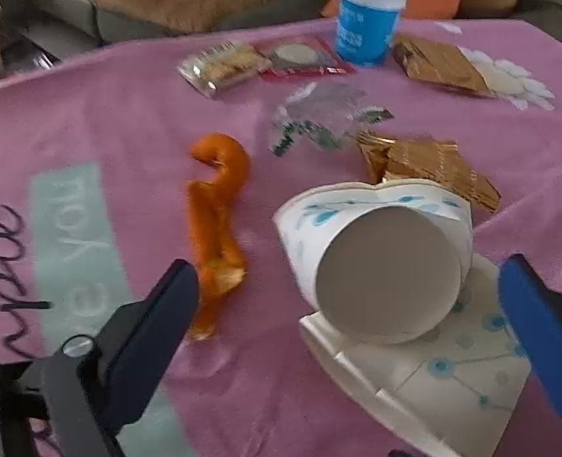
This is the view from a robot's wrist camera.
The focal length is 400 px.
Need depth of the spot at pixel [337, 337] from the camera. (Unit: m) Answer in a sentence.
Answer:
The estimated depth of the spot at pixel [337, 337] from the camera is 0.140 m.
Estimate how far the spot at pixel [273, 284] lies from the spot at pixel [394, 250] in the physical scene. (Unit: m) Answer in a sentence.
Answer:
In the real scene, the spot at pixel [394, 250] and the spot at pixel [273, 284] are separated by 0.072 m, point to point.
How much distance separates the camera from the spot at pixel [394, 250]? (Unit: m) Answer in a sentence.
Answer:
Relative to the camera, the spot at pixel [394, 250] sits at a depth of 0.126 m.
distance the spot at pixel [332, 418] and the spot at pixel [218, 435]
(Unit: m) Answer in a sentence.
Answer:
The 3D distance between the spot at pixel [332, 418] and the spot at pixel [218, 435] comes to 0.044 m.
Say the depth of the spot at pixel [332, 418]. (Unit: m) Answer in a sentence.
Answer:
The spot at pixel [332, 418] is at a depth of 0.145 m.
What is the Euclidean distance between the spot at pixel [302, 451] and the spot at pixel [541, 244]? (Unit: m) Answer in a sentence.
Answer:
Measured in 3D, the distance from the spot at pixel [302, 451] to the spot at pixel [541, 244] is 0.176 m.
